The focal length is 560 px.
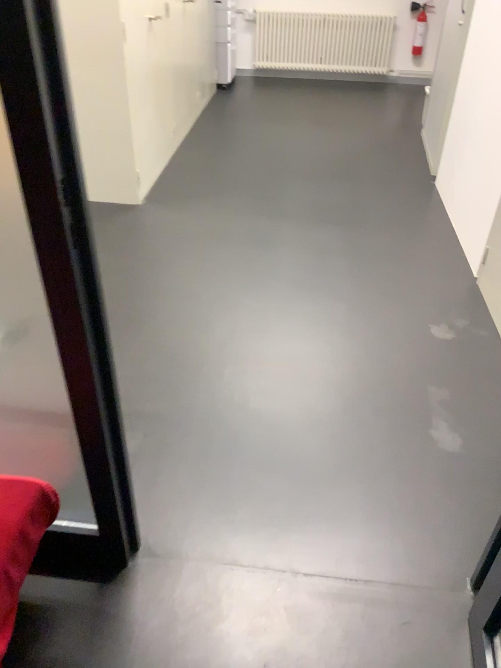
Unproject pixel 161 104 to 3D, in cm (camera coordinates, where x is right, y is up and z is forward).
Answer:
(-63, 160, 401)

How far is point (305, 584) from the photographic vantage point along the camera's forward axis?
4.80 feet

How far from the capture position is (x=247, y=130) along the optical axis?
15.5 feet

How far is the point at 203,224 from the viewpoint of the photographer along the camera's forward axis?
3.21 metres

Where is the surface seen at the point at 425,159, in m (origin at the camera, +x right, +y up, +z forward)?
(1.29, 1.22, 4.08)

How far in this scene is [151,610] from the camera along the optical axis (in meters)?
1.40

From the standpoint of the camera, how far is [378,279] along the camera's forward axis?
9.12 ft

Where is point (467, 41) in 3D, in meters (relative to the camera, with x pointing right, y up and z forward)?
(1.20, 1.57, 3.07)

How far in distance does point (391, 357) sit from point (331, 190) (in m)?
1.75

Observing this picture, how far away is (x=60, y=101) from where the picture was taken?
861mm

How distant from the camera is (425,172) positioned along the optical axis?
3.98m

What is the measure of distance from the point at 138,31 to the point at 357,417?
2544 mm

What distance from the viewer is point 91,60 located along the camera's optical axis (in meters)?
3.01

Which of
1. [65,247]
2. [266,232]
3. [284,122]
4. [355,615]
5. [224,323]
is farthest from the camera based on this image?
[284,122]

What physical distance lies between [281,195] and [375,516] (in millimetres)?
2409

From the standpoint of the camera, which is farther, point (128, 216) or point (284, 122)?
point (284, 122)

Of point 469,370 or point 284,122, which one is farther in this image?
point 284,122

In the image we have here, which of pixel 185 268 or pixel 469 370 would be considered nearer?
pixel 469 370

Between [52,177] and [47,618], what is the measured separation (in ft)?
3.59

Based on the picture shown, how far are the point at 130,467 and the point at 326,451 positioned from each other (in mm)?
637

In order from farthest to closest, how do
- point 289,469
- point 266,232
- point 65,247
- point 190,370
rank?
1. point 266,232
2. point 190,370
3. point 289,469
4. point 65,247

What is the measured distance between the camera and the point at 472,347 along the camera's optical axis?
2.34 meters

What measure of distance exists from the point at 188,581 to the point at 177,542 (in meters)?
0.12
